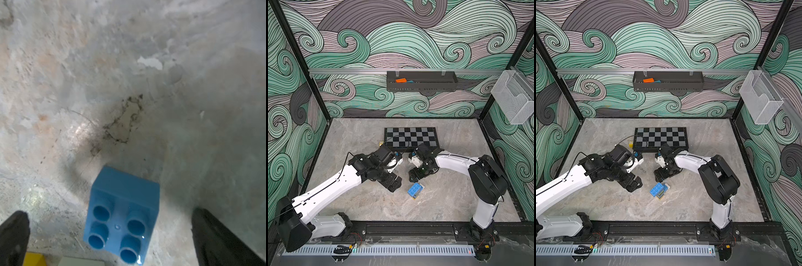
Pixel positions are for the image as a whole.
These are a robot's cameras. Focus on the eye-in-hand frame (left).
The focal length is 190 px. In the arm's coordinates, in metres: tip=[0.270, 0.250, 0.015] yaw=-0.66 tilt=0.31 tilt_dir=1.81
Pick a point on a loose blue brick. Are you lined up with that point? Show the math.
Loose blue brick: at (126, 188)
Spot straight below the gripper: (107, 220)
Offset right in the image ≈ 0.009 m
Offset up in the image ≈ 0.017 m
Image right, in the arm's axes = (cos(yaw), sin(yaw)) = (cos(-0.66), sin(-0.66)) = (0.790, -0.613)
Image up, in the arm's axes = (-sin(yaw), cos(yaw)) = (0.613, 0.790)
Move = offset right × image right + offset up × image up = 0.009 × (0.790, -0.613) + 0.017 × (0.613, 0.790) = (0.018, 0.008) m
New position = tip + move = (0.270, 0.250) + (0.018, 0.008) = (0.288, 0.258) m
Length of the move = √(0.018² + 0.008²) = 0.01970 m
Lined up (within 0.02 m)? 0.01970 < 0.02, so yes
